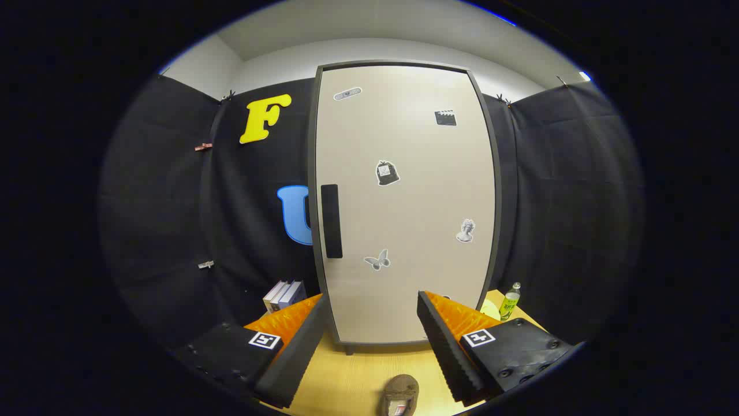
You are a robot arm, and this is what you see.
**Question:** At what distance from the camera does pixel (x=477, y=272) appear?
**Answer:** Close to 0.346 metres.

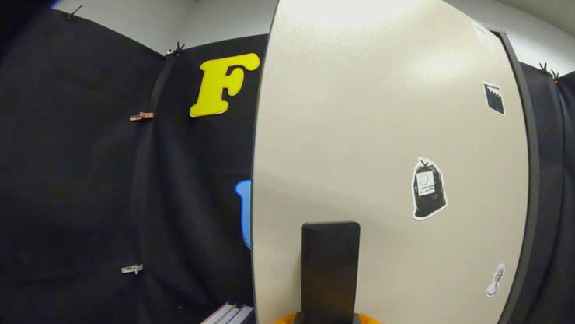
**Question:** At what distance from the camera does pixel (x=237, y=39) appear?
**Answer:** Close to 0.983 metres.

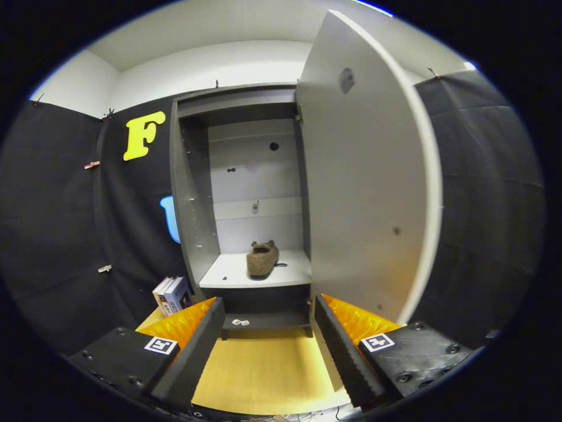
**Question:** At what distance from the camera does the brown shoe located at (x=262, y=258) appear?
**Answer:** Close to 0.518 metres.

